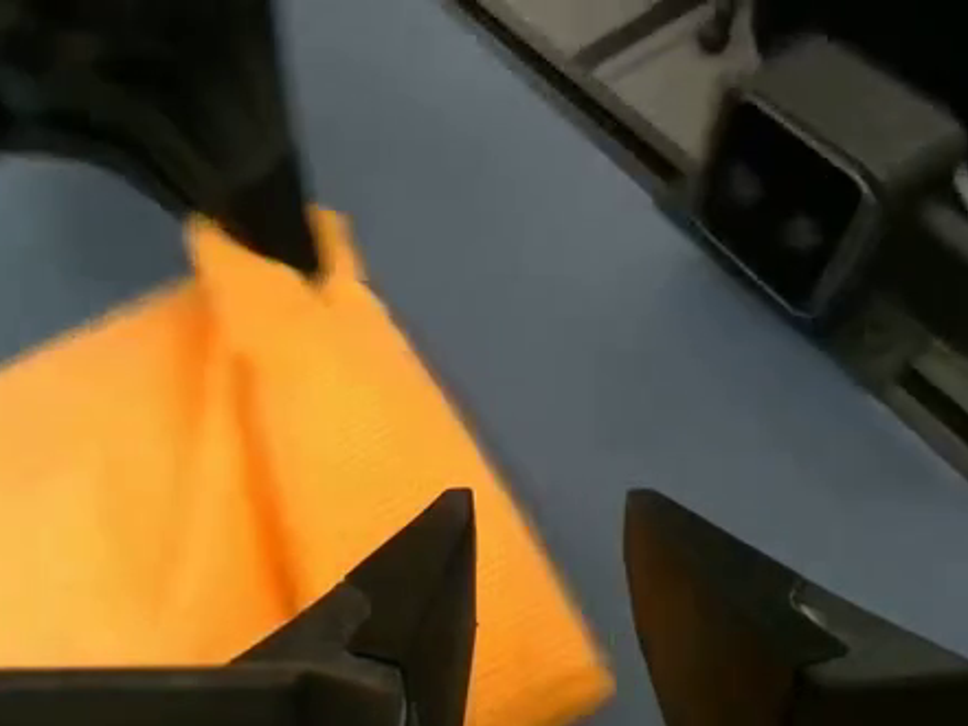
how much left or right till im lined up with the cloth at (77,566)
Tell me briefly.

Close to 11.1 cm to the left.

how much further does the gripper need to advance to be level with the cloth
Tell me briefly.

Roughly 5.4 cm.

